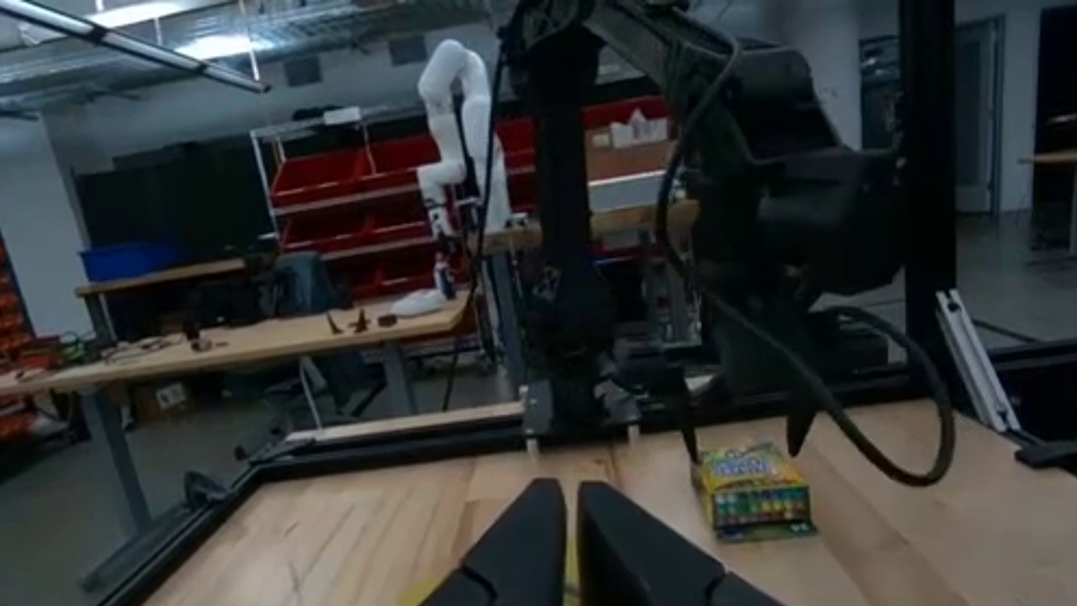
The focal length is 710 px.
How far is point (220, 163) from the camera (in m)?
5.047
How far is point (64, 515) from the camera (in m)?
3.540
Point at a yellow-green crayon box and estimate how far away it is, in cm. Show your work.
Location: (754, 489)
Opposite edges: (703, 501), (806, 487)
Size in the image = √((806 - 703)² + (501 - 487)²) = 104 px
Actual size ≈ 7.5 cm
Distance = focal length × actual size / size in the image = 710 × 7.5 / 104 = 51.2 cm
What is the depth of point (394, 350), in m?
2.966
